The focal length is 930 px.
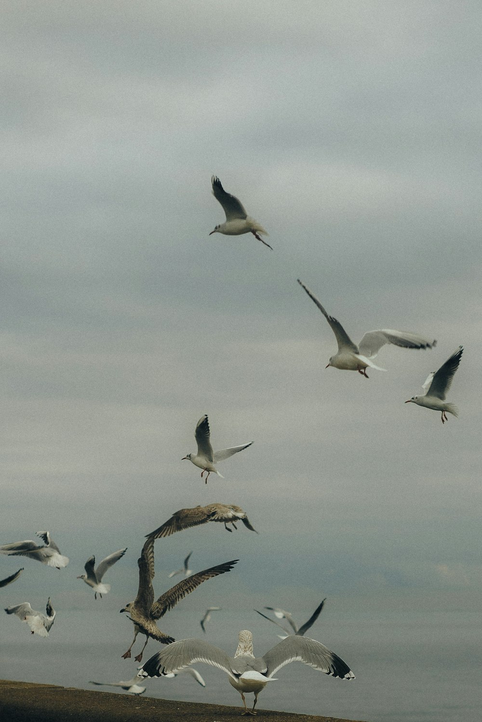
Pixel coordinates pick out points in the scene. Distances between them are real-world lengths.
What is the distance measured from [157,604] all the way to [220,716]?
314cm

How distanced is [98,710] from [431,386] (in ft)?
26.7

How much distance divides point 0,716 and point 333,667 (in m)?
4.91

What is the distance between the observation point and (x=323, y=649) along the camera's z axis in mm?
12430

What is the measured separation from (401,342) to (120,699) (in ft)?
24.1

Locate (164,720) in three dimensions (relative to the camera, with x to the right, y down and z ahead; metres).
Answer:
(-0.99, 4.66, 12.02)

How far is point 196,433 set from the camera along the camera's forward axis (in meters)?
17.5

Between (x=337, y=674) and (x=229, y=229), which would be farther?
(x=229, y=229)

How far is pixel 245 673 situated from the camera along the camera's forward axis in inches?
468

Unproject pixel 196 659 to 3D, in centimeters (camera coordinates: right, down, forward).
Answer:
(-60, 400, 1245)

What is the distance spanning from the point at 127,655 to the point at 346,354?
21.6 feet

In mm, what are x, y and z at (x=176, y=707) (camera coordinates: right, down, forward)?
(-927, 4958, 13297)

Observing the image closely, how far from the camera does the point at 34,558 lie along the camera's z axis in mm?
18953

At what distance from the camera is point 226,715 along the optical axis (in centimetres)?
1241

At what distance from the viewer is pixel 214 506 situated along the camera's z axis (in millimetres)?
16594

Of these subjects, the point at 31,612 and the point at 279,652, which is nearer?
the point at 279,652

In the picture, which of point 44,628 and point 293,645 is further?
point 44,628

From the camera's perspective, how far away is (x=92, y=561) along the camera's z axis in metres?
19.4

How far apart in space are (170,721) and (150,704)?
170 cm

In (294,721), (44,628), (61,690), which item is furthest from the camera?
(44,628)

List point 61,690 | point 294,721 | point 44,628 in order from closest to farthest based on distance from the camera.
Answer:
point 294,721
point 61,690
point 44,628

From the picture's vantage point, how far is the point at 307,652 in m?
12.3

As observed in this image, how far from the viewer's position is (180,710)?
1295 cm
